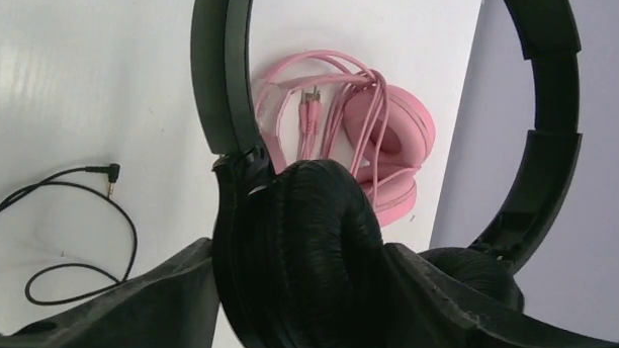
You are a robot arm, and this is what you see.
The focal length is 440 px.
If the gripper and the pink headphones @ [383, 116] were listed in the camera's left-to-right order, would the pink headphones @ [383, 116] come first? Answer: no
Which direction in the picture, left or right, would the pink headphones @ [383, 116] travel if it were pushed directly toward the gripper? Answer: left
If each object's y is its pixel distance from the top edge of the image, which is nearer zero, the pink headphones @ [383, 116] or the padded ear cup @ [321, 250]? Answer: the pink headphones
Does `assert z(the pink headphones @ [383, 116]) >= z(the black headphones @ [296, 237])` pass, with z the distance along the camera's optical axis? Answer: yes
